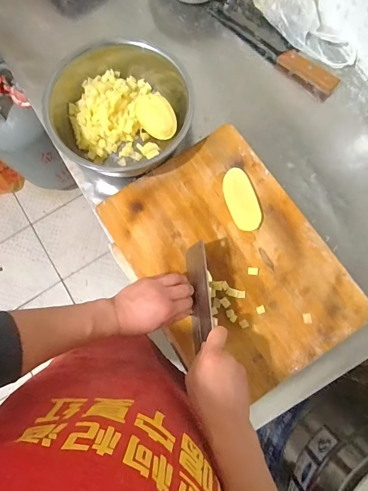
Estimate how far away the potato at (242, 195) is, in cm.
56.6
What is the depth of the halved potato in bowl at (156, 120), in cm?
61.1
